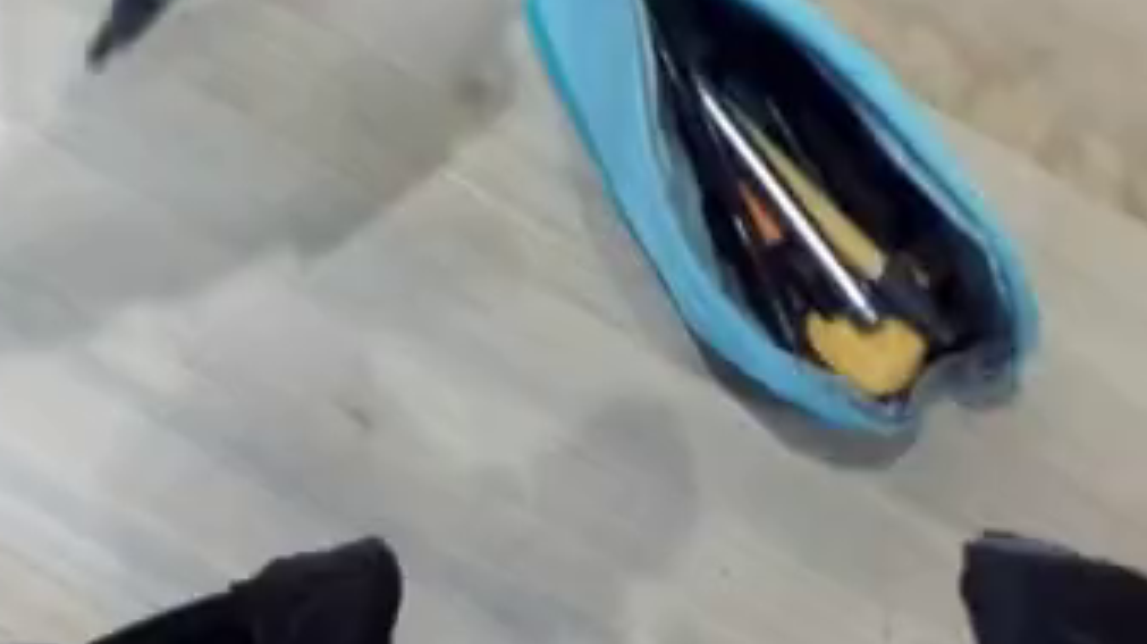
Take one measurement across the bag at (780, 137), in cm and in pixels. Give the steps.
Actual size ≈ 9.6 cm
Edges: (638, 235), (882, 68)
Size in pixels = √((882 - 638)² + (235 - 68)²) = 296 px
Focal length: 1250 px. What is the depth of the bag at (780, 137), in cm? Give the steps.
Distance from the camera = focal length · actual size / size in pixels = 1250 · 9.6 / 296 = 40.5 cm
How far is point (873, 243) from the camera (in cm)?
42.3
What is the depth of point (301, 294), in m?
0.457
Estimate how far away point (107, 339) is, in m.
0.454
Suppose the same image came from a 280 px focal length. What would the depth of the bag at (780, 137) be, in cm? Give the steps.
Distance from the camera = focal length · actual size / size in pixels = 280 · 9.6 / 296 = 9.1 cm
